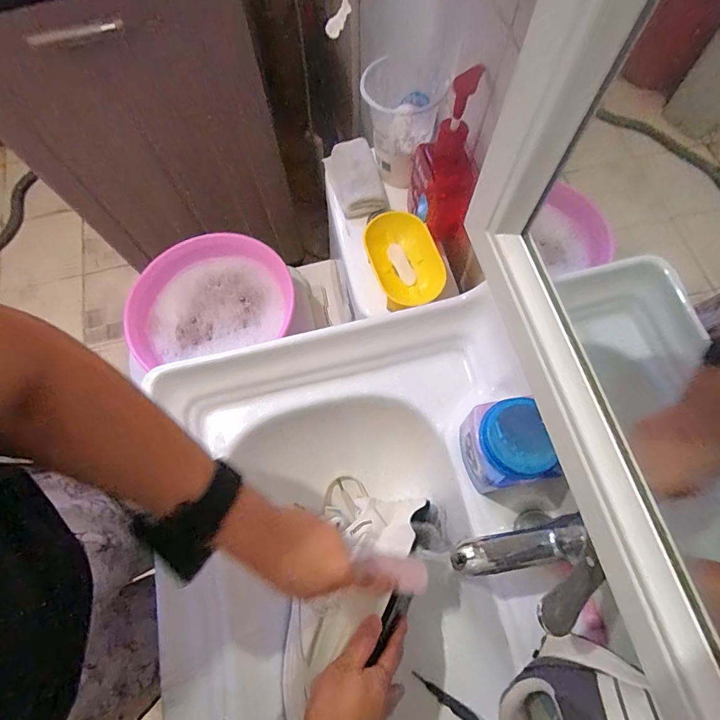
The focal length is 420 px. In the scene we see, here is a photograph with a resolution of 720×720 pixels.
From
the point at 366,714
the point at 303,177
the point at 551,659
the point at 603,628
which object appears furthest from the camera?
the point at 303,177

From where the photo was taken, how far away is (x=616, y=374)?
57.9 centimetres

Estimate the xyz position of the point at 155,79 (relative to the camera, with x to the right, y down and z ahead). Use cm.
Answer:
(-41.2, -56.6, 85.1)

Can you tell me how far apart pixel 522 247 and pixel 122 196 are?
1220 mm

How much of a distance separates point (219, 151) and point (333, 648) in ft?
3.75

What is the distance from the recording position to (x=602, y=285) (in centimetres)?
58.5

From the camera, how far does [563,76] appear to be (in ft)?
0.52

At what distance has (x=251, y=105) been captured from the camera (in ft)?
3.35

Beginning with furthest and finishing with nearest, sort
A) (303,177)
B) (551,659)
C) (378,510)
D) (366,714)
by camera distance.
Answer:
(303,177) > (378,510) > (551,659) > (366,714)

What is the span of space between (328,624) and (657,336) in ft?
1.82

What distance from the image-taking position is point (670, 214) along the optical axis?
5.367 feet

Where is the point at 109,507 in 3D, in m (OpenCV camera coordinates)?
(-0.293, 0.173, 0.493)

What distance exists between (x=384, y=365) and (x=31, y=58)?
82.2cm

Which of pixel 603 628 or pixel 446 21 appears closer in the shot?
pixel 603 628

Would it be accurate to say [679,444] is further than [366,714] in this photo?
Yes

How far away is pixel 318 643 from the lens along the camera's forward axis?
1.422 feet

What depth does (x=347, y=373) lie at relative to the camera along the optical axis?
57.1cm

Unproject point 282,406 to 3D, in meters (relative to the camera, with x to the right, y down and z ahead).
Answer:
(-0.105, 0.062, 0.569)

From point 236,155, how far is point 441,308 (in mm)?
882

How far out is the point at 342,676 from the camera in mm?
363

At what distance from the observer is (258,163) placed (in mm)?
1204

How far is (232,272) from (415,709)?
80.3 centimetres

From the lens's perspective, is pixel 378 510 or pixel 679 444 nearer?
pixel 679 444
